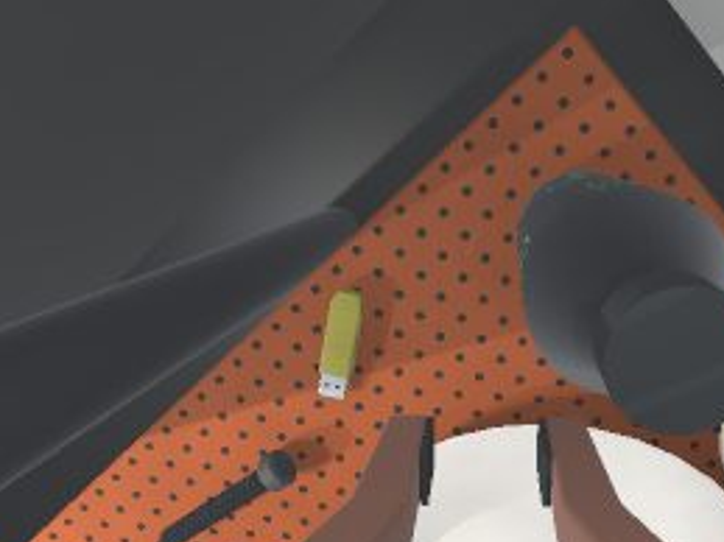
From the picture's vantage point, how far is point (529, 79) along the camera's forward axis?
0.221m

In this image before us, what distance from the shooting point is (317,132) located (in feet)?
3.488

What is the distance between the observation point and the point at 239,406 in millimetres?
291

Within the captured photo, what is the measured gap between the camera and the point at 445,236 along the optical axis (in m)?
0.245

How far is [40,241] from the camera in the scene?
846mm

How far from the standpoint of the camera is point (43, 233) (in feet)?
2.725

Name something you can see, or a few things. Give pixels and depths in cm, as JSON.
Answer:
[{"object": "bolt", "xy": [266, 476], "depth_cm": 27.5}, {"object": "bottle", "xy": [655, 322], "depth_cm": 9.0}, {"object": "plug", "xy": [339, 342], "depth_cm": 26.0}]
